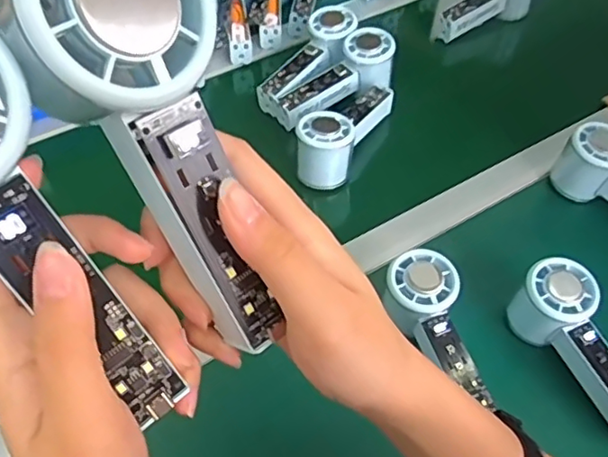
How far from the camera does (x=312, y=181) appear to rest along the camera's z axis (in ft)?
2.015

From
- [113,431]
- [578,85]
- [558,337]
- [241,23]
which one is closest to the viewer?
[113,431]

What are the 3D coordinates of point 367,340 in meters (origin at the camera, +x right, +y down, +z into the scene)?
(0.024, 0.042, 0.214)

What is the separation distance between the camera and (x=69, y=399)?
181 mm

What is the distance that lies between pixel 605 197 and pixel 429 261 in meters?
0.233

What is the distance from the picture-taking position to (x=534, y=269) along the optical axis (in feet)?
1.561

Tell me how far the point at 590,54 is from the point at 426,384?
0.951 meters

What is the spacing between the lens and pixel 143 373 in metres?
0.211

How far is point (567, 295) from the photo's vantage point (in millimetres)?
465

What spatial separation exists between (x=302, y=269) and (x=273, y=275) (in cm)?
1.0

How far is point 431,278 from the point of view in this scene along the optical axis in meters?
0.470

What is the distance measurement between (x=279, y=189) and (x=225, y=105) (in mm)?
565

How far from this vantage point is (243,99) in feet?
2.535

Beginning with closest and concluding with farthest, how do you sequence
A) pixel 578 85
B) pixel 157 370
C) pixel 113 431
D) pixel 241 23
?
pixel 113 431 → pixel 157 370 → pixel 241 23 → pixel 578 85

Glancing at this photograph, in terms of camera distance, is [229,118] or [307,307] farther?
[229,118]

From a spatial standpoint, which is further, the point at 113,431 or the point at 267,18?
the point at 267,18

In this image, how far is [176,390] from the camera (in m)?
0.217

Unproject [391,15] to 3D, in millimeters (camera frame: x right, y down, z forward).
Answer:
(121, -289, 859)

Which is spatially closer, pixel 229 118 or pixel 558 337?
pixel 558 337

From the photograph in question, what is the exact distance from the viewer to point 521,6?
796mm

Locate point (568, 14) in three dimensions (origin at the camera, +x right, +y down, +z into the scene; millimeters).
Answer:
(436, -345, 1016)

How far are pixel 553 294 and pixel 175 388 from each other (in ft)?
1.146

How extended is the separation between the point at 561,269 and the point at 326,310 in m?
0.337
